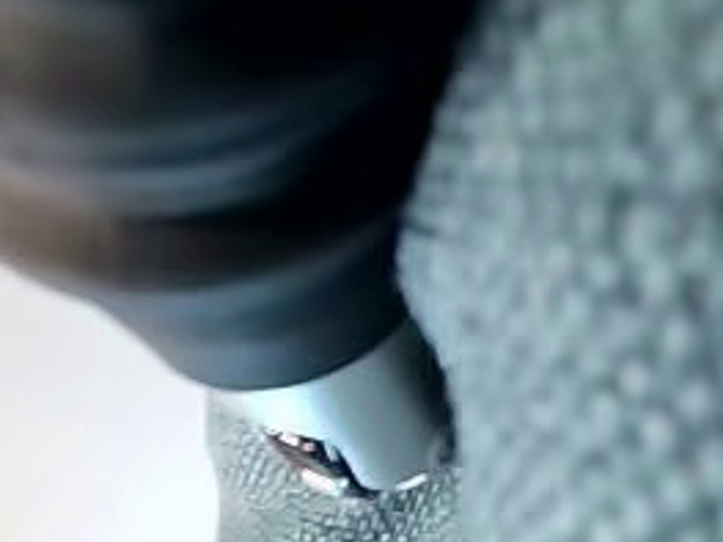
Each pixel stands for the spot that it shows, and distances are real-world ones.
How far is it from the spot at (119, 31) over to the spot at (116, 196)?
Looks like 0.9 inches.
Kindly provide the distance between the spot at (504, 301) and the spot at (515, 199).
About 0.4 inches.
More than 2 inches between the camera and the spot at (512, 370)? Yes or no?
Yes.
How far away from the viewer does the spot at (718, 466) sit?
Roughly 2.5 inches.
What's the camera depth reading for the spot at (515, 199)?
The depth is 3.0 inches.
